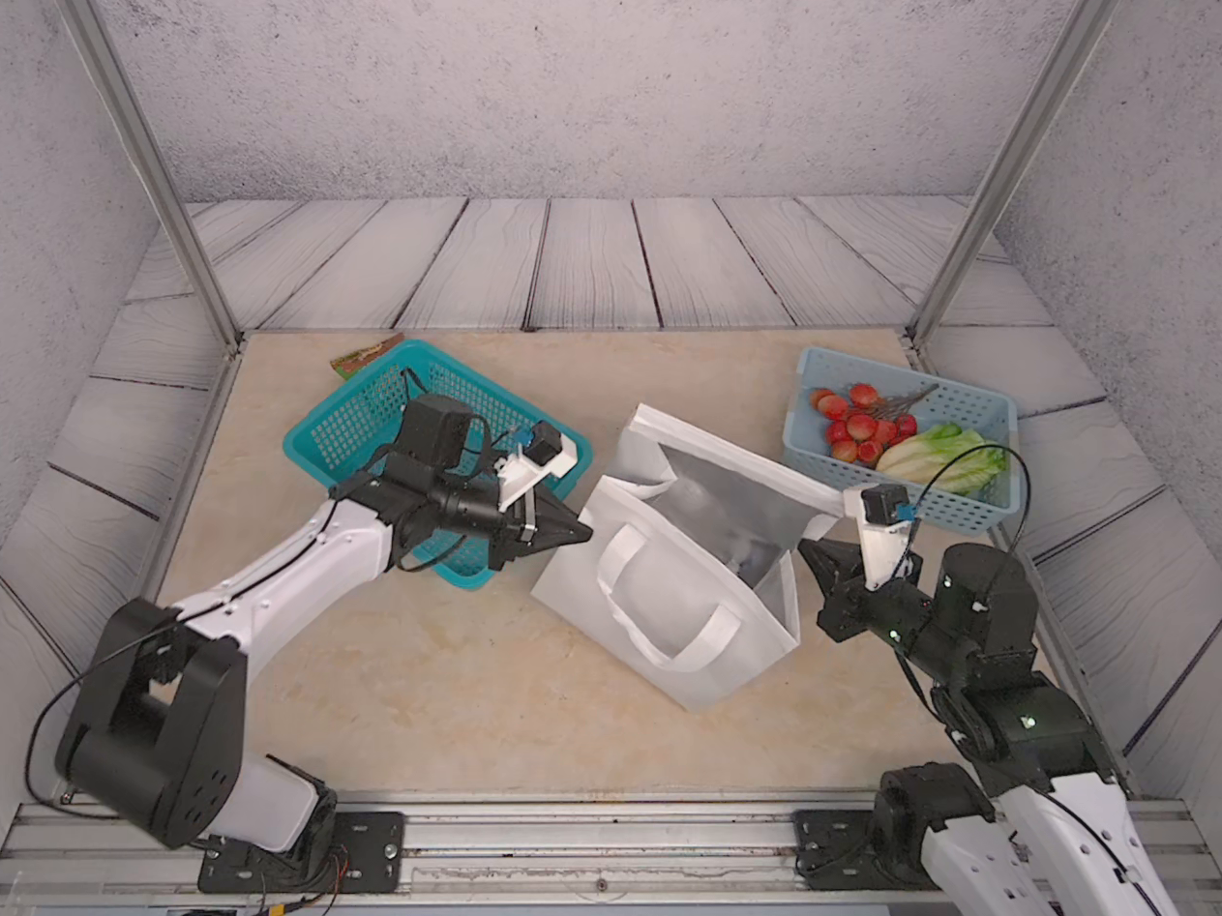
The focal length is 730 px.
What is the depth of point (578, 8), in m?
0.880
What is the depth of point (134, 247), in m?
1.007
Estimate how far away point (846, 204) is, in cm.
109.1
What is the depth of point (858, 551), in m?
0.659
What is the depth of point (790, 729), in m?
0.830
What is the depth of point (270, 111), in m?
0.977
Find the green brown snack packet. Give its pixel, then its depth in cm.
(344, 365), 117.5 cm
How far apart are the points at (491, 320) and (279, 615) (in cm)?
82.3
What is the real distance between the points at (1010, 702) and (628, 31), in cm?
80.0
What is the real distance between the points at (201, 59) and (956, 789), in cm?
114.8
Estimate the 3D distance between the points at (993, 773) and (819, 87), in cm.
79.4
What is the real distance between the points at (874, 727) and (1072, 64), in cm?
83.2
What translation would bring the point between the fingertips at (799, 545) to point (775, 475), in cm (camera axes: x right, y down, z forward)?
-4.4, -8.0, -5.6
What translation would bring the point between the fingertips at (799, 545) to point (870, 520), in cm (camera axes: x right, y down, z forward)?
2.4, -4.6, -10.9
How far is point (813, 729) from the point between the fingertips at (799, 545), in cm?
23.8
